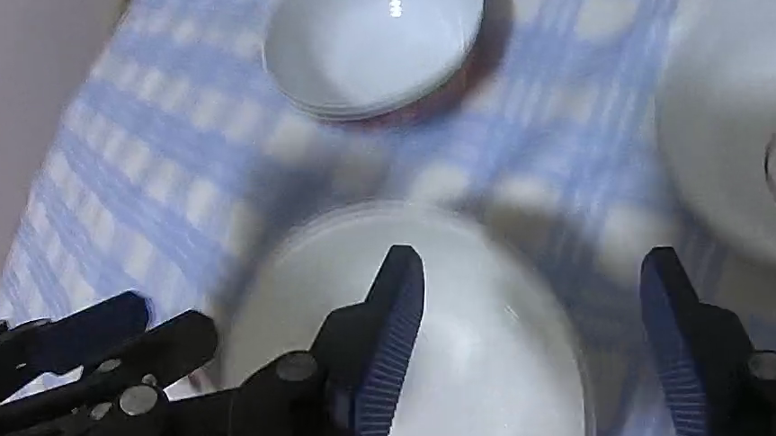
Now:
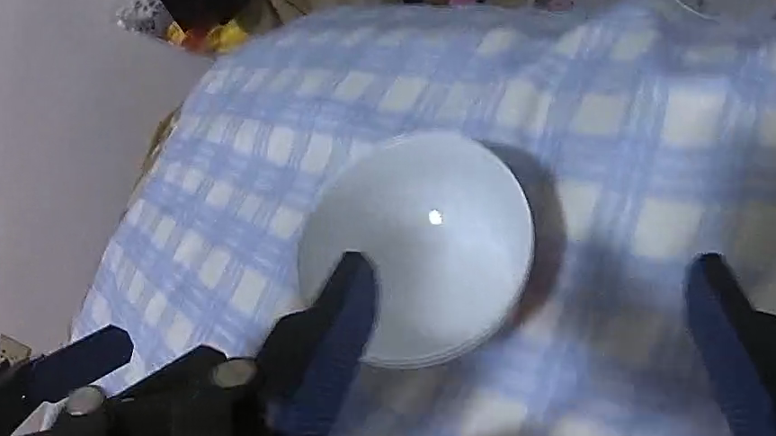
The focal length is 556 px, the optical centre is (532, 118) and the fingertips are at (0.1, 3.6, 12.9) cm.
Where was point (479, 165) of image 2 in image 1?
out of view
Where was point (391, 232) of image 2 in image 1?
[350, 25]
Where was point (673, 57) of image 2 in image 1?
out of view
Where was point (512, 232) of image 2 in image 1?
[463, 9]
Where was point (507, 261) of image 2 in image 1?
[457, 31]
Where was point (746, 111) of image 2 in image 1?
out of view
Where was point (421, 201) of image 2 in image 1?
out of view
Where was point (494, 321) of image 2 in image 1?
[439, 72]
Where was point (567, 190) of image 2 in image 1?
out of view
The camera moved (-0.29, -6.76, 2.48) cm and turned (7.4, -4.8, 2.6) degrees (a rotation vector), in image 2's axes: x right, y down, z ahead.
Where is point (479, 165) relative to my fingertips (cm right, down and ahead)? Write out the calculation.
Match in image 1: out of view, so can't triangulate
Depth ~ 25.5 cm
Right of the camera = (x - centre x) * depth / focal length = (479 - 532) * 25.5 / 556 = -2.4 cm
Down from the camera = (y - centre y) * depth / focal length = (165 - 118) * 25.5 / 556 = 2.2 cm
Offset = (right, down, depth) - fingertips = (-2.4, 2.2, 25.5) - (0.1, 3.6, 12.9) = (-2.5, -1.4, 12.6) cm
Would the fingertips close on that exact spot? no
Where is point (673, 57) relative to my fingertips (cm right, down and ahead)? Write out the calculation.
Match in image 1: out of view, so can't triangulate
Depth ~ 29.9 cm
Right of the camera ~ 7.8 cm
Down from the camera ~ -3.4 cm
Offset = (right, down, depth) - fingertips = (7.8, -3.4, 29.9) - (0.1, 3.6, 12.9) = (7.7, -7.0, 17.0) cm
Would the fingertips close on that exact spot? no
